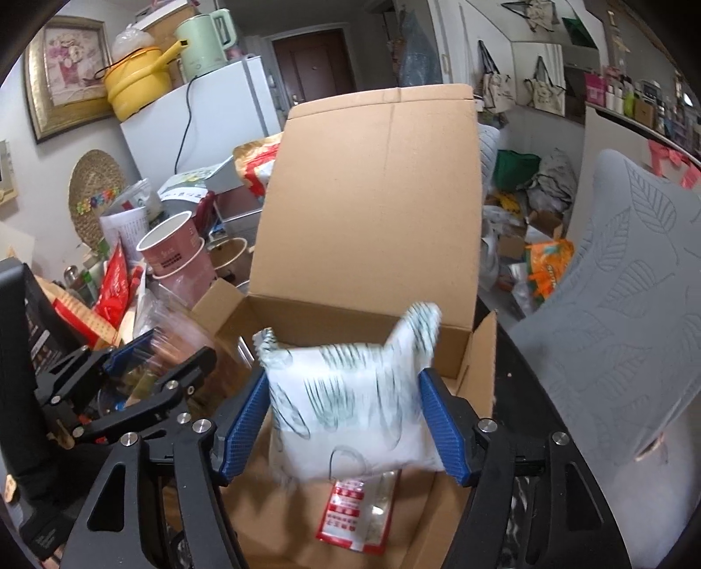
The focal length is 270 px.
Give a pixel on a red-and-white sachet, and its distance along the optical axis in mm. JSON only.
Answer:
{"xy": [357, 517], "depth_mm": 170}

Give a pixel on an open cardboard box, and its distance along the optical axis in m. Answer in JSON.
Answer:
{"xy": [351, 315], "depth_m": 0.243}

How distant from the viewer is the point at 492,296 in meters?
1.274

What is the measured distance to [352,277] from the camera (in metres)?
0.239

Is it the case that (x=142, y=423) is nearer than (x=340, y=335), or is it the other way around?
(x=142, y=423)

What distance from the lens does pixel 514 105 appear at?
4.065 ft

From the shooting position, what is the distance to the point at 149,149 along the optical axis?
1.949 feet

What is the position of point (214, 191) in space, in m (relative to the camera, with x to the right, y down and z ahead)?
(-0.213, -0.176, 0.377)

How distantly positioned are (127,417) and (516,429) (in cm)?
30.1

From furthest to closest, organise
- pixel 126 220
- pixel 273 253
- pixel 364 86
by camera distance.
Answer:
pixel 364 86 → pixel 126 220 → pixel 273 253

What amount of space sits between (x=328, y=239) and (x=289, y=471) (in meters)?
0.204

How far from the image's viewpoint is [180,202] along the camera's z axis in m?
0.435

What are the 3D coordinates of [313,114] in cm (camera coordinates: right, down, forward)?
(-3.9, -22.2, 26.8)

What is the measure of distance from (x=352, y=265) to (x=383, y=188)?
7.7 cm

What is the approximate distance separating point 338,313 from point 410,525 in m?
0.207

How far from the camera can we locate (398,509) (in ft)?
0.578

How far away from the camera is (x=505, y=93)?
3.817 feet

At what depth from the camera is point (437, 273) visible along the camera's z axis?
0.687 ft

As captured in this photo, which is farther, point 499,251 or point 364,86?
point 364,86

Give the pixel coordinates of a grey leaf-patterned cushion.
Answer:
(622, 315)
